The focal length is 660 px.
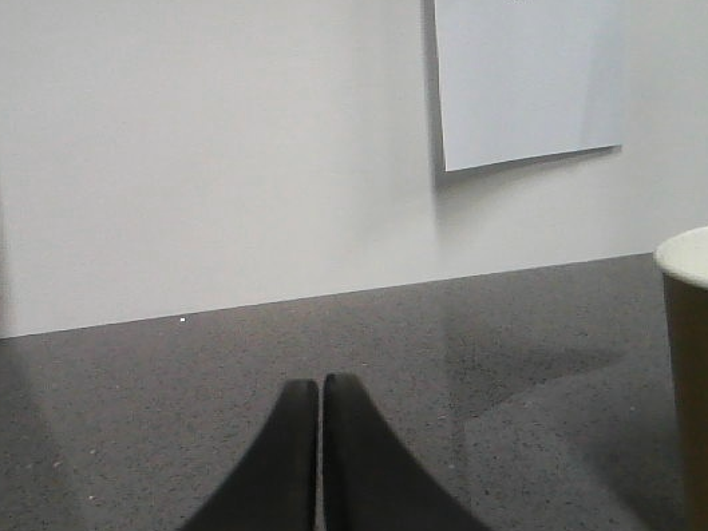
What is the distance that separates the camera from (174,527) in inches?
12.96

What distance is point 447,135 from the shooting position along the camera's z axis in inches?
23.18

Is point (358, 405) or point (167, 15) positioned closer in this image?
point (358, 405)

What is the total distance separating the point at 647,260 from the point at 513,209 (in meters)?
0.14

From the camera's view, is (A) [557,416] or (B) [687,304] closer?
(B) [687,304]

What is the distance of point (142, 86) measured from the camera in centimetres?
58.7

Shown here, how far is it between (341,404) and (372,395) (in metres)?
0.35

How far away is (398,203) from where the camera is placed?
25.48 inches

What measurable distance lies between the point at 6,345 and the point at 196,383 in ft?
0.78

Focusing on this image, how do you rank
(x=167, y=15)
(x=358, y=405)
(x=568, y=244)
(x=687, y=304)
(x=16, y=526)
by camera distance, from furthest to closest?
(x=568, y=244)
(x=167, y=15)
(x=16, y=526)
(x=687, y=304)
(x=358, y=405)

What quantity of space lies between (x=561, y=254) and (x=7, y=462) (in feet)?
1.73

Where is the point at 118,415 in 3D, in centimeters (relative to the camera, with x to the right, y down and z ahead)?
(-16.2, 10.3, 44.9)

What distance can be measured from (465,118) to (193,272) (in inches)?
11.53

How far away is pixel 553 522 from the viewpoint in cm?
31.4

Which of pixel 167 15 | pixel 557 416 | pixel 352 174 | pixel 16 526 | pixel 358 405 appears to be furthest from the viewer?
pixel 352 174

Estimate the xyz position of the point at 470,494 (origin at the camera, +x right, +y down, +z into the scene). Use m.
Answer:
(0.057, 0.114, 0.337)

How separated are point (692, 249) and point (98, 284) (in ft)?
1.71

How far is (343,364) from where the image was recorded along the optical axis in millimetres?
497

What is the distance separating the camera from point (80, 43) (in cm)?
57.2

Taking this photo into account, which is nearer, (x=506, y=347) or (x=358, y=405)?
(x=358, y=405)

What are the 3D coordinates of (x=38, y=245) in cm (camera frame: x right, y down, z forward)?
(-29.8, -1.9, 60.9)

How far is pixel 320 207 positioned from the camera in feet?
2.09

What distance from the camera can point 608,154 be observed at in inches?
26.16
